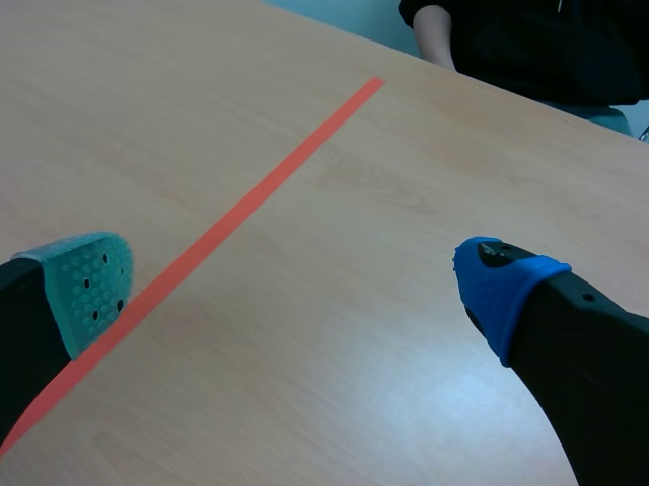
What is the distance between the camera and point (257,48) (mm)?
583
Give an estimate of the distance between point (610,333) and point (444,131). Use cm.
46.7
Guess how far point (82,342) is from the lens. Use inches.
3.8
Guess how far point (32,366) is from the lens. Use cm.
8.3
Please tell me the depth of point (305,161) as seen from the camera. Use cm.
44.3
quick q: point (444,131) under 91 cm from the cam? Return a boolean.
true
